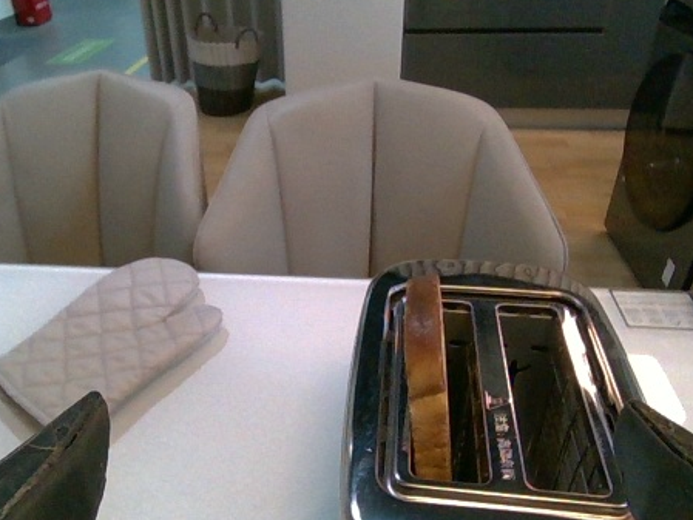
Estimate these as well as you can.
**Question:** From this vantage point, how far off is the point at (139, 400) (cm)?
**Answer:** 58.3cm

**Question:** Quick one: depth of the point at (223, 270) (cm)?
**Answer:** 82.8cm

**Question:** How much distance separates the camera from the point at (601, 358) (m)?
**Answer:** 0.359m

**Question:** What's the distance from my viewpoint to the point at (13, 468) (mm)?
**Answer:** 75mm

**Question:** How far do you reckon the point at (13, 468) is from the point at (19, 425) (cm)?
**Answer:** 55.7cm

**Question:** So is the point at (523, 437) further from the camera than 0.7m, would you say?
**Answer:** No

